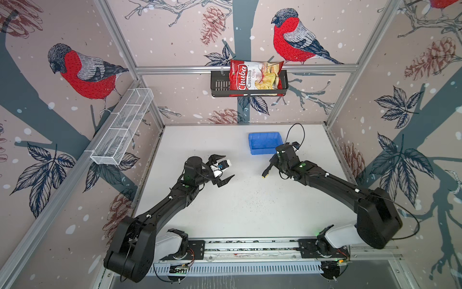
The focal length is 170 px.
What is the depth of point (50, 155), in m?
0.539
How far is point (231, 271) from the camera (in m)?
0.705
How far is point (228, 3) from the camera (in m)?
0.758
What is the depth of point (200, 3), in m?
0.759
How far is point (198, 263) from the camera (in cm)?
71.4
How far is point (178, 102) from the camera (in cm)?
115.1
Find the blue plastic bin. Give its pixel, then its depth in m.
(260, 143), 1.106 m
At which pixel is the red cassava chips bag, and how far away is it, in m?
(245, 75), 0.892 m
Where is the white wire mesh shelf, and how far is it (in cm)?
(113, 145), 72.5 cm
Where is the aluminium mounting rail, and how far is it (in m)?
(217, 250), 0.758 m
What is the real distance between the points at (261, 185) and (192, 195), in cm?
43.4
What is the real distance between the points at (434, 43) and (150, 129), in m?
1.372
